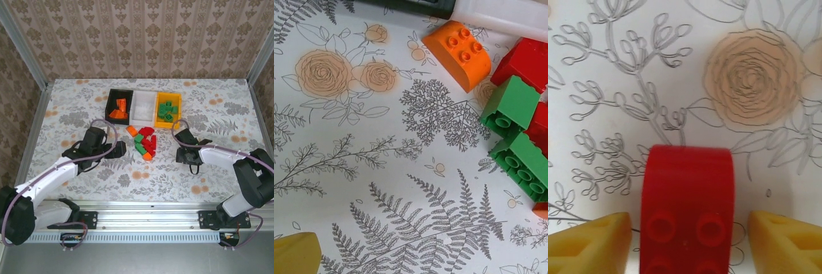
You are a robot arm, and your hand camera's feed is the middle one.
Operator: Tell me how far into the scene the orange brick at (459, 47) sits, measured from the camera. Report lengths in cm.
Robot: 21.1
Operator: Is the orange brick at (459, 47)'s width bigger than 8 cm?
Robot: no
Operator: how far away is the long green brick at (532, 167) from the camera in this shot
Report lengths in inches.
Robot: 7.7
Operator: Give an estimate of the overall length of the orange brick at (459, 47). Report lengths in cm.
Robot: 5.9
